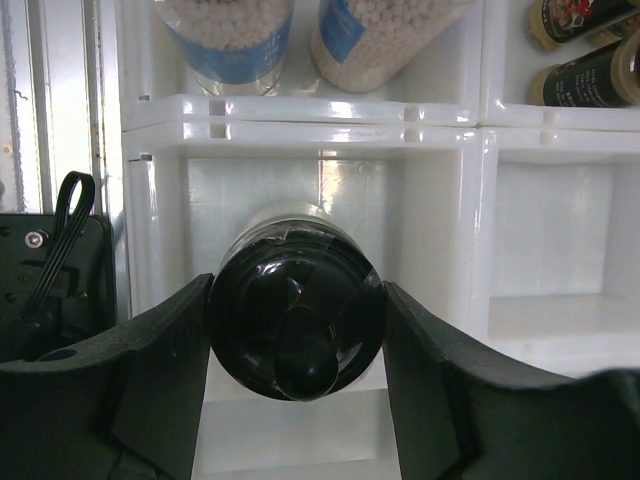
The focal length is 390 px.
**Estimate how far from the lens the white tray at (440, 120) is.**
18.4 centimeters

**Give the pixel coordinates of a black-lidded jar.**
(295, 335)

